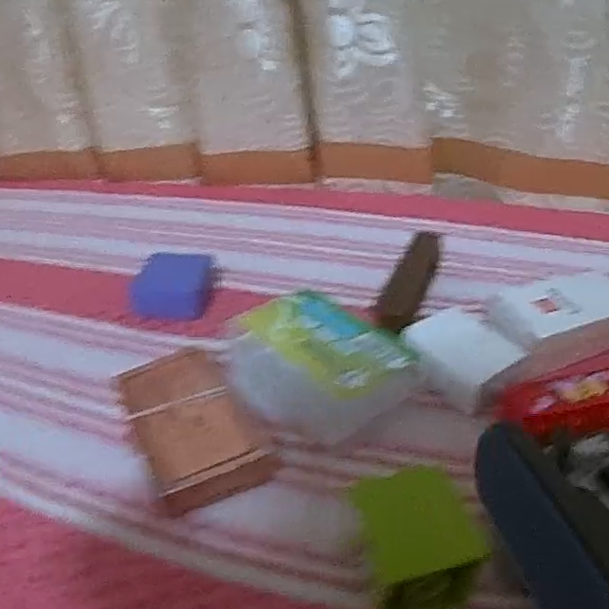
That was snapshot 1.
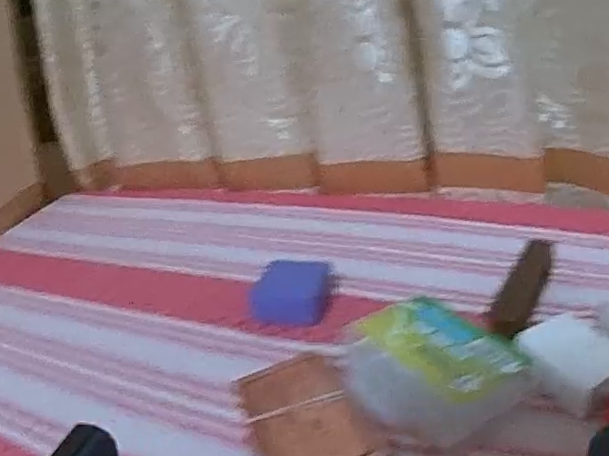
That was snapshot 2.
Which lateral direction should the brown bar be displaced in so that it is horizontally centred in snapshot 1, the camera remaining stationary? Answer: left
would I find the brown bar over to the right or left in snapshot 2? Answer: right
